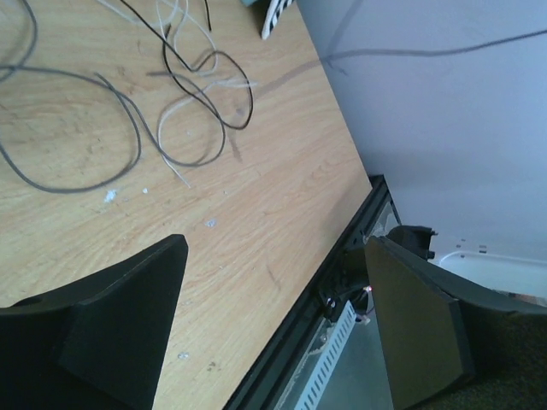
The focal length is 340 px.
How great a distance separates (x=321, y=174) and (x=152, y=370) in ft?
1.678

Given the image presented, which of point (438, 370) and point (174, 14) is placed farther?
point (174, 14)

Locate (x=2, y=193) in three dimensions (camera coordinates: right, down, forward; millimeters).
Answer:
(-199, -9, 243)

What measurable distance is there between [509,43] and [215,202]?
22.76 inches

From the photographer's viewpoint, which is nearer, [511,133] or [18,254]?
[18,254]

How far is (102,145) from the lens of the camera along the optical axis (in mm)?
306

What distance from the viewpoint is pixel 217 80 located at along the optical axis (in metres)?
0.438

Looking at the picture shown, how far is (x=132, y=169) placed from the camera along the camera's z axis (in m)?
0.324

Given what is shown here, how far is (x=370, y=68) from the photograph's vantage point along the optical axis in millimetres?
703

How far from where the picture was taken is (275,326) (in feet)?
1.420

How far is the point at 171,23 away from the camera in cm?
39.6

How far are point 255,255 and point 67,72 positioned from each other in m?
0.279

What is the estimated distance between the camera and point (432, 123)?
69.5cm

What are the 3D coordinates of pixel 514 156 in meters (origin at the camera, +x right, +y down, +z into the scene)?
(0.471, -0.096, 0.648)

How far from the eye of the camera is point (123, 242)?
30.4cm

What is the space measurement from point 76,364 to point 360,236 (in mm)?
610

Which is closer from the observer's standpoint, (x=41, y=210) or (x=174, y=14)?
(x=41, y=210)
